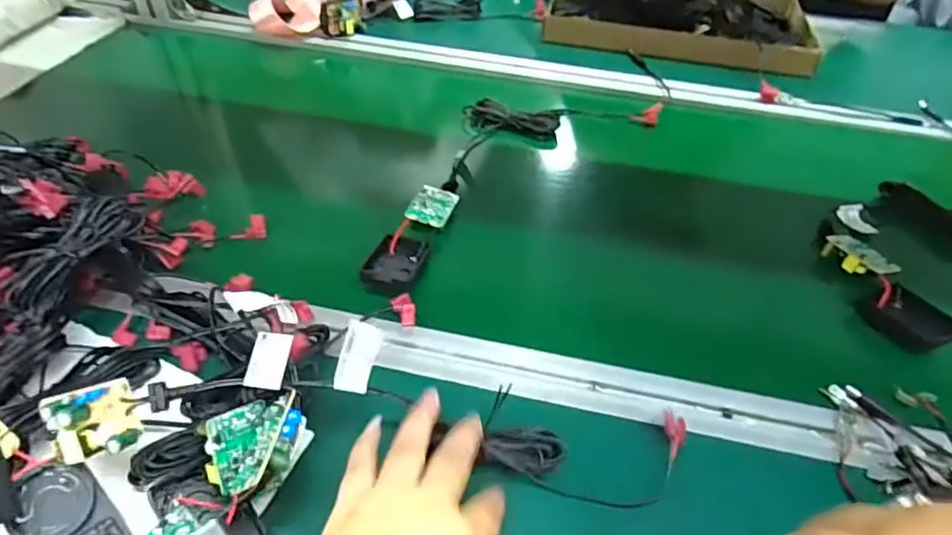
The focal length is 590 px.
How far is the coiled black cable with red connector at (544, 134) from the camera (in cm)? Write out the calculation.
Edge pixels: (450, 173), (664, 103)
True size: about 24.5 cm
Apparent size = sqrt((664 - 450)^2 + (173 - 103)^2) = 225 px
Distance from the camera = focal length * true size / apparent size = 590 * 24.5 / 225 = 64.2 cm
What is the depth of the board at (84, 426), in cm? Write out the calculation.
Edge pixels: (46, 429), (138, 404)
True size: about 4.9 cm
Apparent size = sqrt((138 - 46)^2 + (429 - 404)^2) = 95 px
Distance from the camera = focal length * true size / apparent size = 590 * 4.9 / 95 = 30.4 cm
